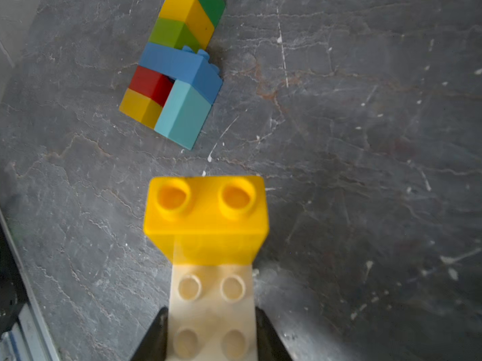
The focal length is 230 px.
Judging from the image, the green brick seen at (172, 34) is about 3.5 cm long.
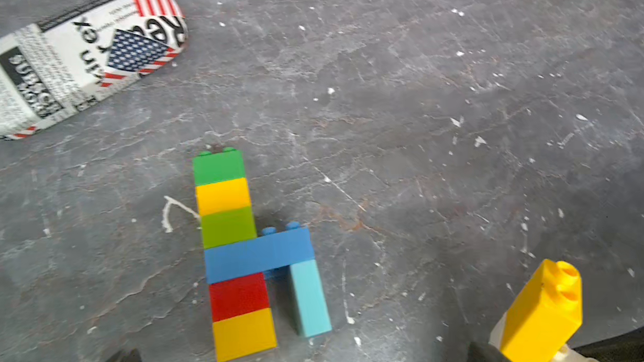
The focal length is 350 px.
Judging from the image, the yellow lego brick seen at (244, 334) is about 3.2 cm long.
